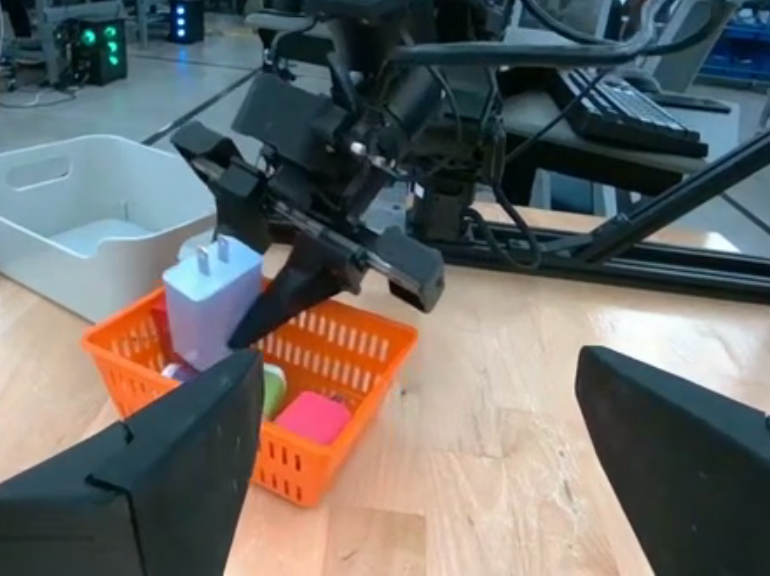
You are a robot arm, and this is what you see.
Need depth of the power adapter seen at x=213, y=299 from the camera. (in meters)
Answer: 0.274
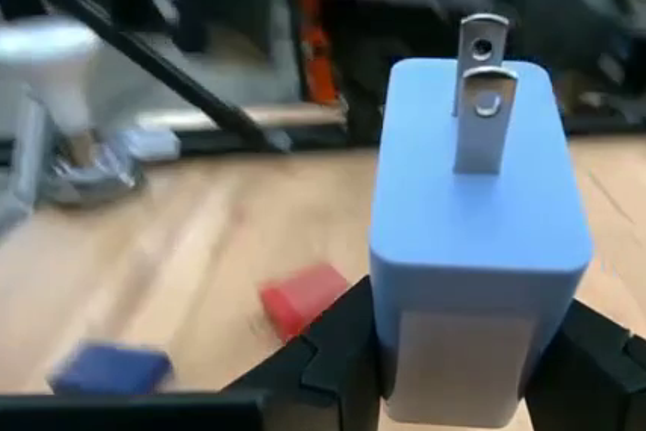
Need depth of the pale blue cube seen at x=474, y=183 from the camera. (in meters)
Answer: 0.068
